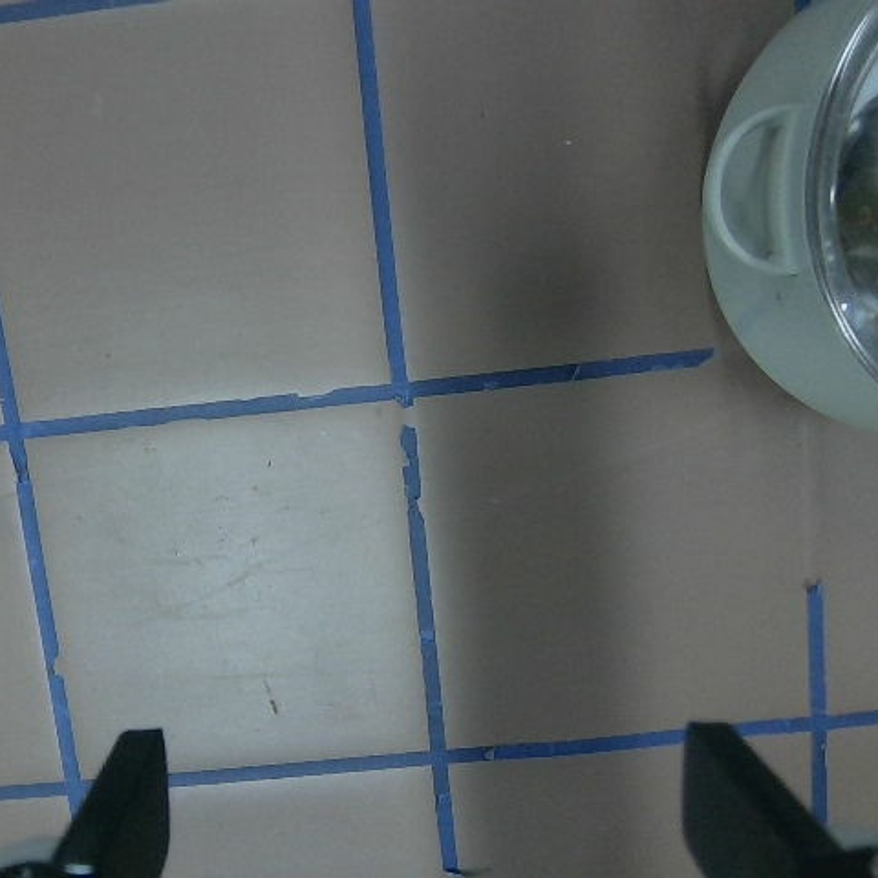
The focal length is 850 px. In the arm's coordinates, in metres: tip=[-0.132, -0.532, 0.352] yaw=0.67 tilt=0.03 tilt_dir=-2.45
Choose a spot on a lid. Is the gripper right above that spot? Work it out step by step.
Lid: at (869, 214)
Going straight down, the gripper lands at: (392, 470)
Offset right in the picture ~ 0.251 m
Offset up in the picture ~ 0.138 m
Picture right, in the arm's axes = (cos(yaw), sin(yaw)) = (cos(0.67), sin(0.67)) = (0.784, 0.621)
Picture up, in the arm's axes = (-sin(yaw), cos(yaw)) = (-0.621, 0.784)
Move = offset right * picture right + offset up * picture up = 0.251 * (0.784, 0.621) + 0.138 * (-0.621, 0.784) = (0.111, 0.264) m
New position = tip + move = (-0.132, -0.532) + (0.111, 0.264) = (-0.021, -0.268) m
Distance to move = sqrt(0.111**2 + 0.264**2) = 0.286 m
Lined up (within 0.02 m)? 0.286 >= 0.02, so no
